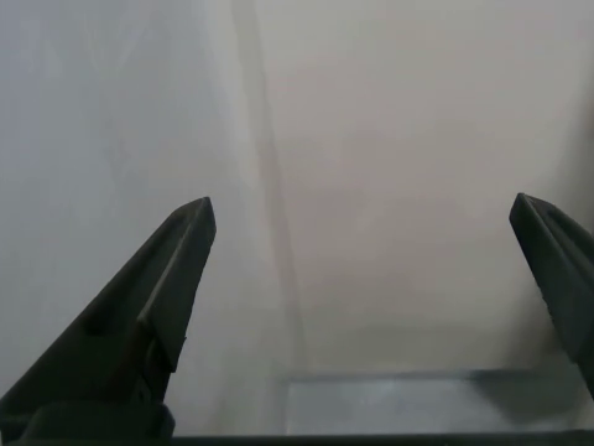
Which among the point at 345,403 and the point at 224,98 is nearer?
the point at 224,98

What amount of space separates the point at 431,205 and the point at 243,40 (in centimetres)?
27.0

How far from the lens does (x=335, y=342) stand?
0.648 meters

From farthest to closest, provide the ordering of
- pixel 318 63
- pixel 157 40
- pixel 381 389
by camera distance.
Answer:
pixel 381 389
pixel 318 63
pixel 157 40

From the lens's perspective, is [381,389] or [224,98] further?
[381,389]

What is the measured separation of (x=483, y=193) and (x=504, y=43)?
0.551 feet

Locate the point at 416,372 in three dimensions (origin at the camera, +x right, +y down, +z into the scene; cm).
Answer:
(21.5, 26.9, 69.9)

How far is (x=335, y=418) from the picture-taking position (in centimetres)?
70.1

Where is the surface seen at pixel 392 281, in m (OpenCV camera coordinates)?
(0.135, 0.082, 0.551)

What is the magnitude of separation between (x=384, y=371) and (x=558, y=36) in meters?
0.567

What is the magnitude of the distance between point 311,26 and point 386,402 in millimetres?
624

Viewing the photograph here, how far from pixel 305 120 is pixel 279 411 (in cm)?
48.4

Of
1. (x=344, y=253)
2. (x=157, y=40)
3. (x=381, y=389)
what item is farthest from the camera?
(x=381, y=389)

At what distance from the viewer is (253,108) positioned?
0.402m

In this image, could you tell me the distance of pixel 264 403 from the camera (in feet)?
1.874

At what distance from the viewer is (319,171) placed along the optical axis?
1.455 ft

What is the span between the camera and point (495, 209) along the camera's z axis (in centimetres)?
46.4

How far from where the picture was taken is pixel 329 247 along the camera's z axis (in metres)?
0.516

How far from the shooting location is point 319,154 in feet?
1.411

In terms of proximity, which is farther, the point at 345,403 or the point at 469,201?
the point at 345,403

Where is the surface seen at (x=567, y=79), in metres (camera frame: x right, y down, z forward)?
(0.262, -0.139, 0.363)

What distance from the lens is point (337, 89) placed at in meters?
0.385

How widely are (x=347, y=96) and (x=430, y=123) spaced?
0.090 m
